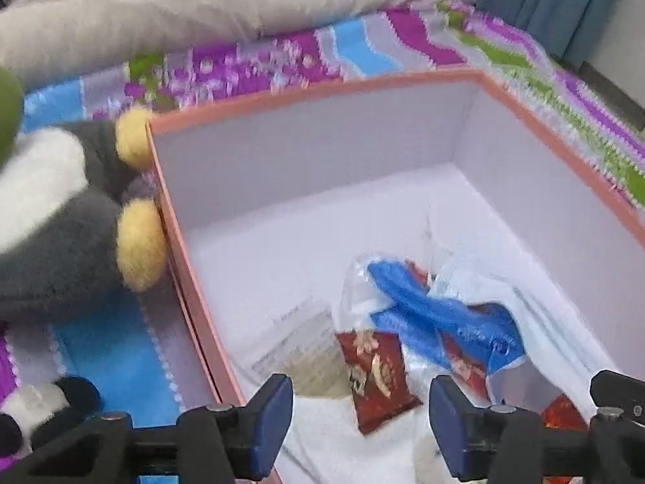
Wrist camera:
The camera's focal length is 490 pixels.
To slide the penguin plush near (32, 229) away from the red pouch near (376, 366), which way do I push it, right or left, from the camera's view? left
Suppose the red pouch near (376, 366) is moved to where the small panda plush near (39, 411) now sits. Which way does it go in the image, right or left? left
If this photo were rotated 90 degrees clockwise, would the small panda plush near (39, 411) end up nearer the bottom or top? top
